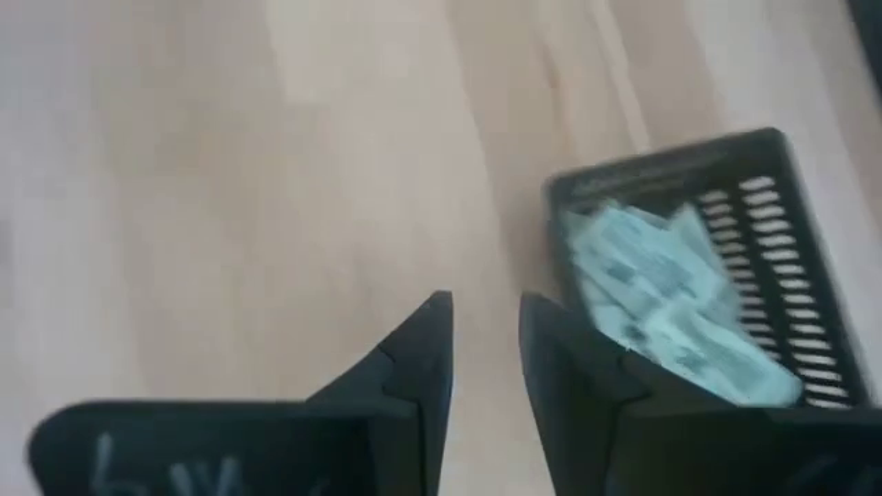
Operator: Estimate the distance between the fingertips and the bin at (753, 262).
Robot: 17.7 centimetres
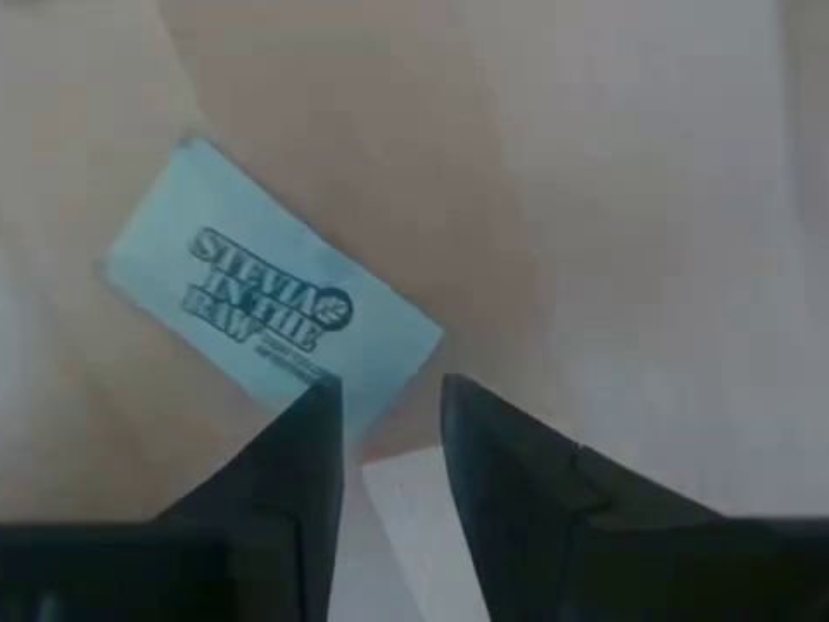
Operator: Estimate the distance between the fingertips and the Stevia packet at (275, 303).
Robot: 3.0 centimetres
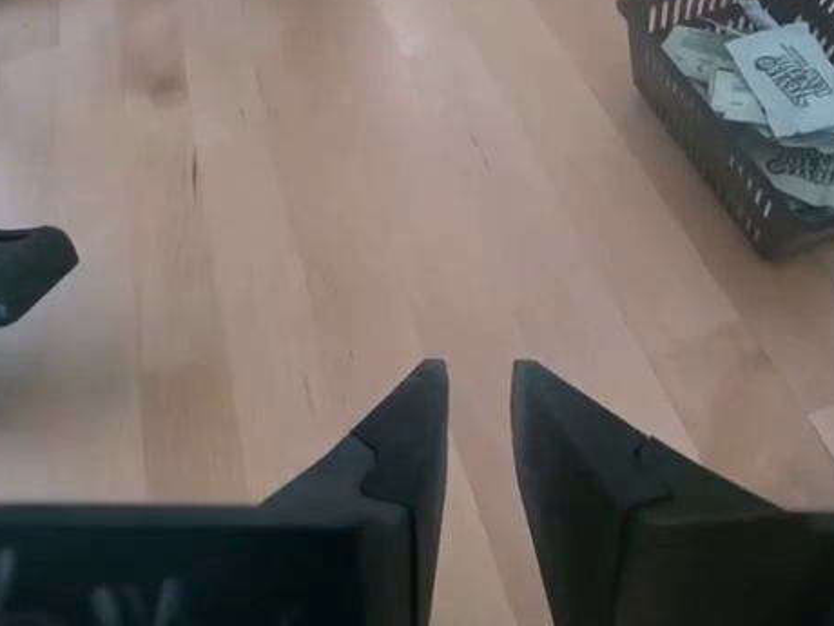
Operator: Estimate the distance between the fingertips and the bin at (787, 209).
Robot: 18.7 centimetres
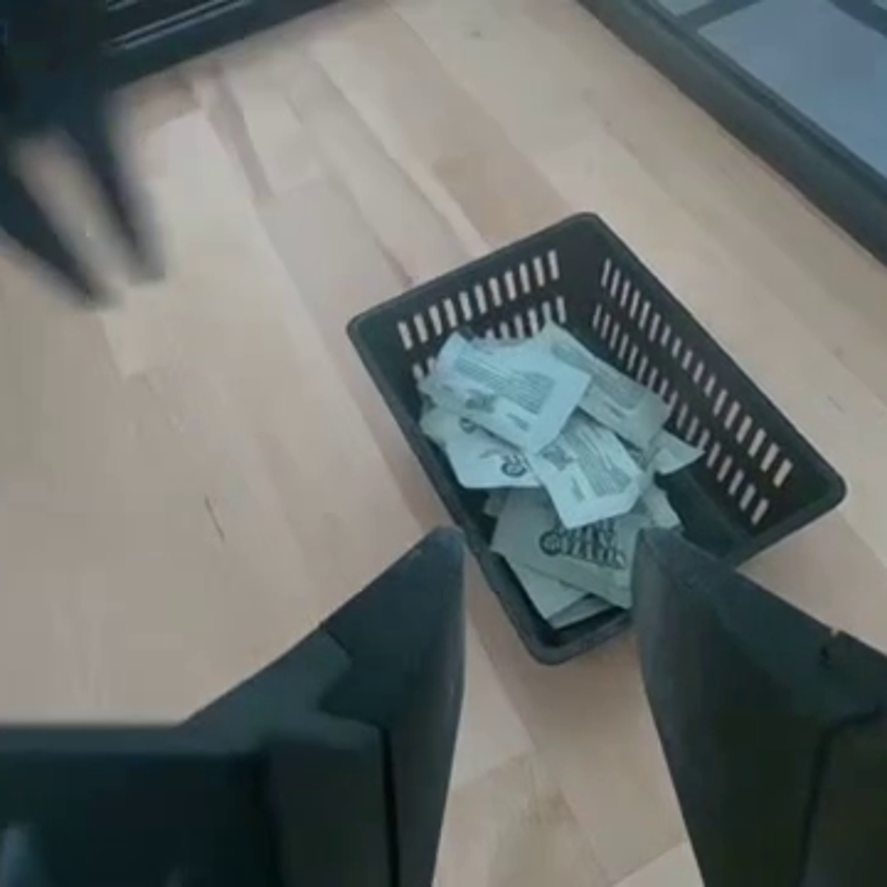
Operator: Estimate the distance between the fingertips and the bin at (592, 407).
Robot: 19.9 centimetres
